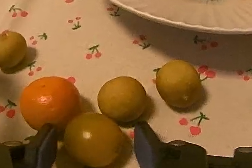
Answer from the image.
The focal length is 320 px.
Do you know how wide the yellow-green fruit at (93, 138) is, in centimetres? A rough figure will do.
My estimate is 3 centimetres.
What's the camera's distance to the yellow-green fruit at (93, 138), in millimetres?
The depth is 154 millimetres.
